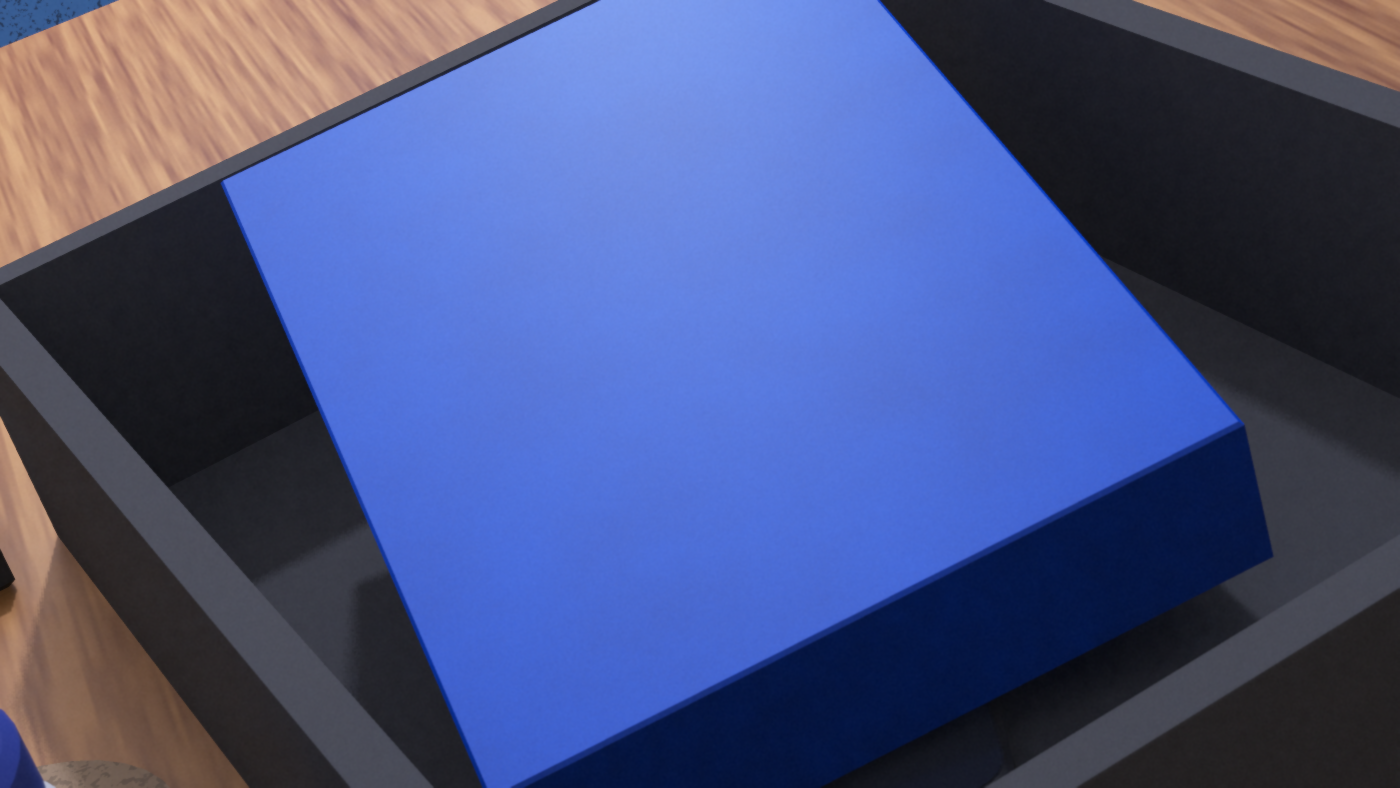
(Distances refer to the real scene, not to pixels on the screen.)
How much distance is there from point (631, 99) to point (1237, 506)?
186 millimetres

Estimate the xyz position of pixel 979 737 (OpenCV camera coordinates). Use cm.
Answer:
(5.4, 6.6, 53.7)

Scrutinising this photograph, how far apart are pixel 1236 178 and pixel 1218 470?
0.408 ft

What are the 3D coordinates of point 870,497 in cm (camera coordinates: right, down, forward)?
(3.2, 2.0, 53.0)

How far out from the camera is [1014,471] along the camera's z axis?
52.4 cm

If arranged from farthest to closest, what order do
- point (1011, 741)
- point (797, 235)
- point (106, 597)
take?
point (106, 597) > point (797, 235) > point (1011, 741)

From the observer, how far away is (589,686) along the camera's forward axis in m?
0.516

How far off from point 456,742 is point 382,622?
5.9 centimetres

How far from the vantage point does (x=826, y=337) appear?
1.856 ft

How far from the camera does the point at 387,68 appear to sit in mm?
965

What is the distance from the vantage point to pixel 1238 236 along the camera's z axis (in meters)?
0.638

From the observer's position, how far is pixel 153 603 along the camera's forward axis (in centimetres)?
60.8

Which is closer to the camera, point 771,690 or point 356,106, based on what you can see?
point 771,690

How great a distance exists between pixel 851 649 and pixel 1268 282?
17.4 centimetres

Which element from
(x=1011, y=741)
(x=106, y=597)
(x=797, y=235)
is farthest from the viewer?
(x=106, y=597)

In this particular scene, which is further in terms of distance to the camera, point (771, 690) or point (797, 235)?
point (797, 235)

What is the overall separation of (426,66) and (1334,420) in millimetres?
267

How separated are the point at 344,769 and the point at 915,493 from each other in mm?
123

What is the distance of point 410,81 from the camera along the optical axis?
0.738 m

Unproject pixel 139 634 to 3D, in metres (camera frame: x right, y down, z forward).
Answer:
(-0.134, 0.058, 0.669)

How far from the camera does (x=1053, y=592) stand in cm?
52.5

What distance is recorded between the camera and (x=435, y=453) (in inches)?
22.63
